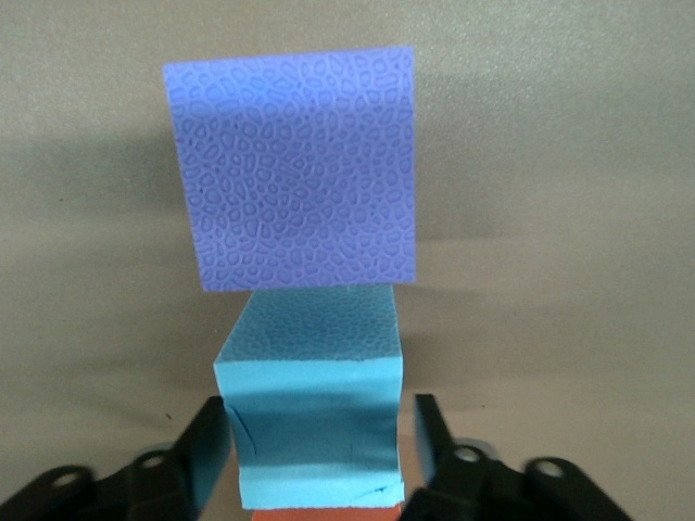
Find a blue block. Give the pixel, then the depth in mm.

(308, 434), 130 millimetres

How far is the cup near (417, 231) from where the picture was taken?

I'd need a view that shows the cup, and this one doesn't.

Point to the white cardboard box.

I don't see a white cardboard box.

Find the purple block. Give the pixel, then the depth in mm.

(293, 169), 107 millimetres

